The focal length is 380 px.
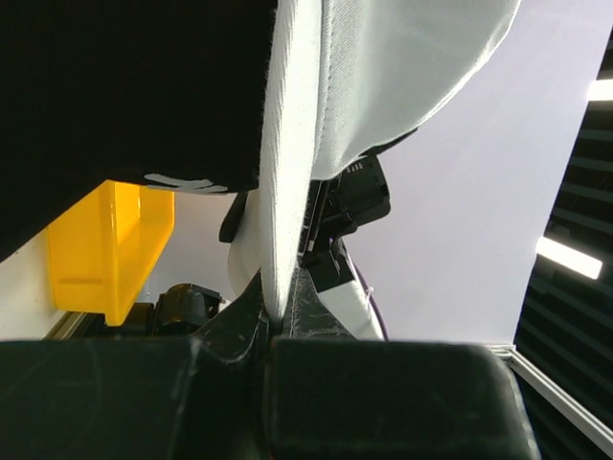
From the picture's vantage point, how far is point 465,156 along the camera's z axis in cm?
82.0

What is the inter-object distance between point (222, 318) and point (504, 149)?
0.901m

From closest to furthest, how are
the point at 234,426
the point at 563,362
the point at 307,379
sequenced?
the point at 307,379, the point at 234,426, the point at 563,362

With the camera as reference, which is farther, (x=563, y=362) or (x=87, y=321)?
(x=563, y=362)

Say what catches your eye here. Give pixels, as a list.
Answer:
- white cap [287, 182]

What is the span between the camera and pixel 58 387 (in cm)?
3.2

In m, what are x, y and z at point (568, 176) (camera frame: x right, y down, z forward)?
(1.555, -0.328, 2.150)

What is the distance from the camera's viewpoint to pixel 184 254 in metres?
0.794

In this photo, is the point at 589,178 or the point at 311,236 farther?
the point at 589,178

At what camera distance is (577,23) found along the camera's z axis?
0.772 m

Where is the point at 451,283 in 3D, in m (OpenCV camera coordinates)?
(0.371, 0.121, 0.913)

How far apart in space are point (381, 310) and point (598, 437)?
47.8 centimetres

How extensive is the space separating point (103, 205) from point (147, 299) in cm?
50.8

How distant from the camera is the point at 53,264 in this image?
0.347 metres

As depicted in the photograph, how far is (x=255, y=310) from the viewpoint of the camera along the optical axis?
0.097 m

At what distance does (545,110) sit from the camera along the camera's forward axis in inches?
32.18

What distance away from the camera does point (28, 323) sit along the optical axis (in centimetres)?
31.5

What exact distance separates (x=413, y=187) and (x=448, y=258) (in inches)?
7.98
